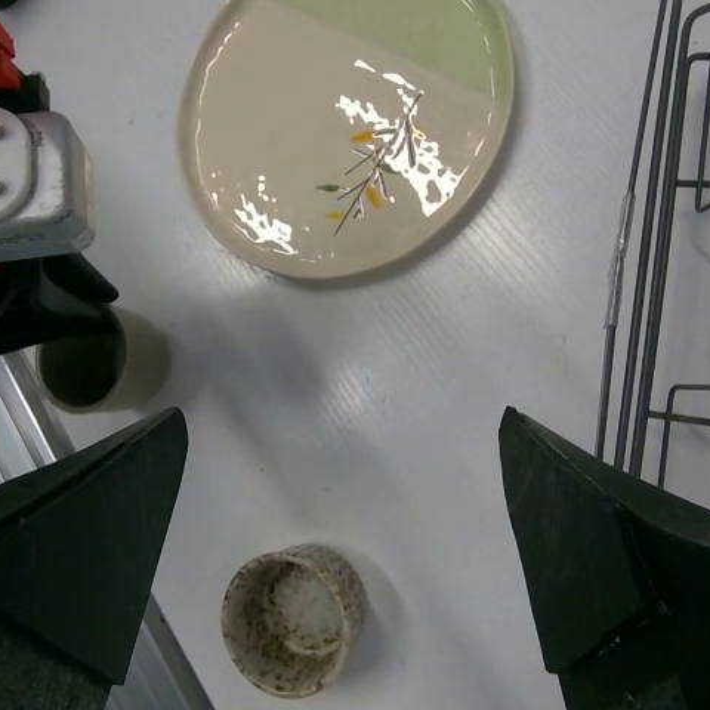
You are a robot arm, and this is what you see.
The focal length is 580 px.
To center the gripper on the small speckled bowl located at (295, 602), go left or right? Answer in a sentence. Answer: Relative to the end effector, the small speckled bowl located at (295, 602) falls on the left.
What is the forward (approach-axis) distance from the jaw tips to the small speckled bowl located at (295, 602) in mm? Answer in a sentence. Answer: The forward distance from the fingertips along the approach axis to the small speckled bowl located at (295, 602) is 19 millimeters.
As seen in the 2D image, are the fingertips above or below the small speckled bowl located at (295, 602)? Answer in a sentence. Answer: The fingertips appear above the small speckled bowl located at (295, 602) in the 2D image.
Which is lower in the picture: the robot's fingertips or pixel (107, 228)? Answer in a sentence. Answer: The robot's fingertips are lower in the picture.
